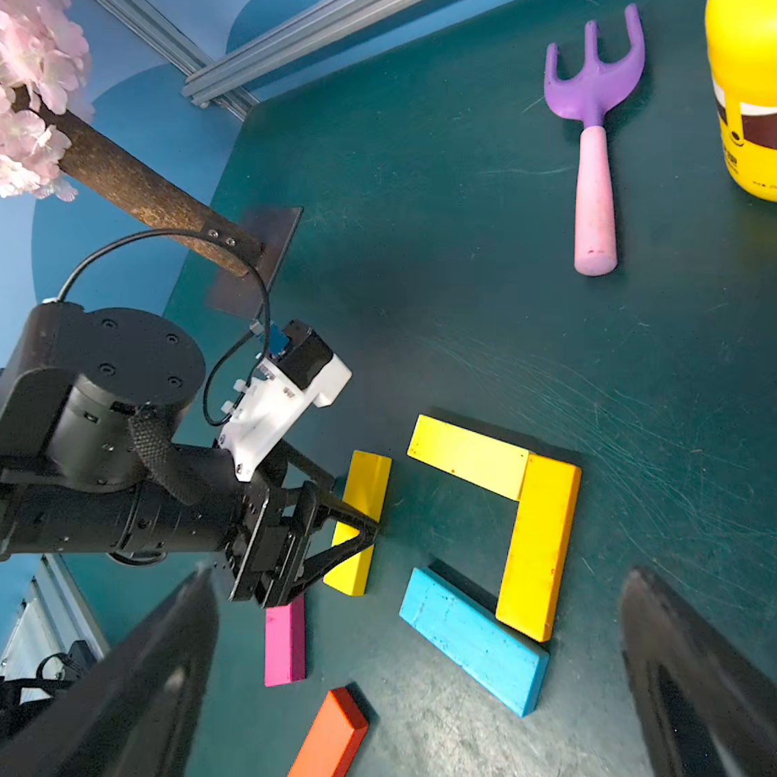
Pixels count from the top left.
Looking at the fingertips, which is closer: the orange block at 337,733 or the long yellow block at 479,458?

The long yellow block

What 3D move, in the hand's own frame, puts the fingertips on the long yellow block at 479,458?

Right: 0.045 meters / down: 0.108 meters / forward: 0.180 meters

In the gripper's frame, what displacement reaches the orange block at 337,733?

Left: 0.046 meters / down: 0.249 meters / forward: 0.099 meters

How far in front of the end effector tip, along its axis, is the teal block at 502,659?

Around 0.093 meters

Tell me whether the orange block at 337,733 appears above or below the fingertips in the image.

Below

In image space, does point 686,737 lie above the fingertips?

No

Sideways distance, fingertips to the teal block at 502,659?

Right: 0.050 meters

